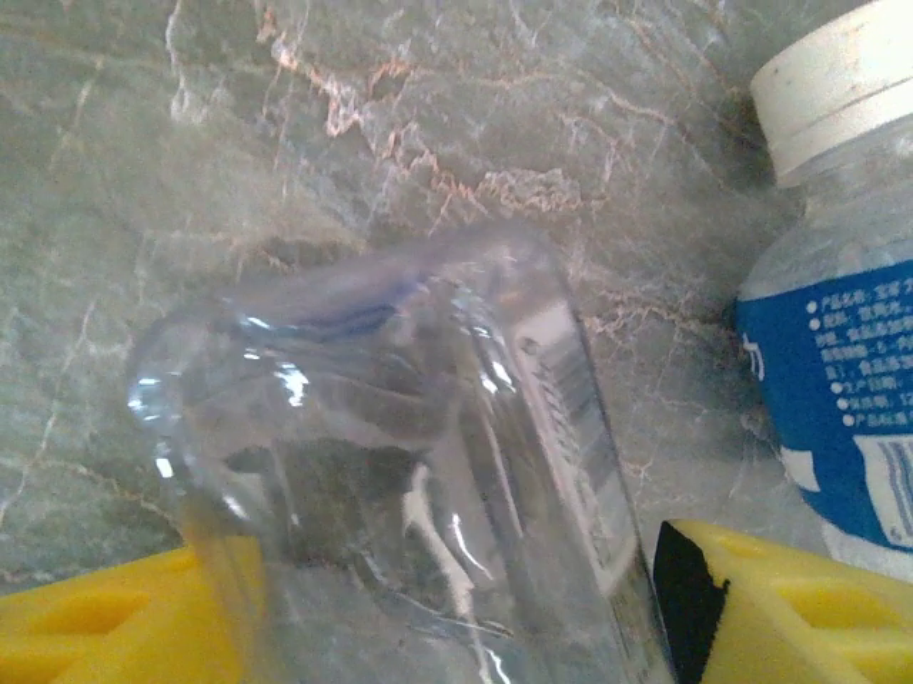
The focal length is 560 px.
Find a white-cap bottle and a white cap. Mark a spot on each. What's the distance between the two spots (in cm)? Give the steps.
White-cap bottle: at (825, 299), depth ≈ 9.2 cm
White cap: at (842, 81), depth ≈ 9.7 cm
Difference in the image plane ≈ 3.9 cm
Depth difference = 9.7 − 9.2 = 0.5 cm
Straight-line distance = √(difference in the image plane² + depth difference²) = √(3.9² + 0.5²) = 3.9 cm
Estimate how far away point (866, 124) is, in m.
0.095
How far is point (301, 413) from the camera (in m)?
0.099
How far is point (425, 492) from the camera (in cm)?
10.6
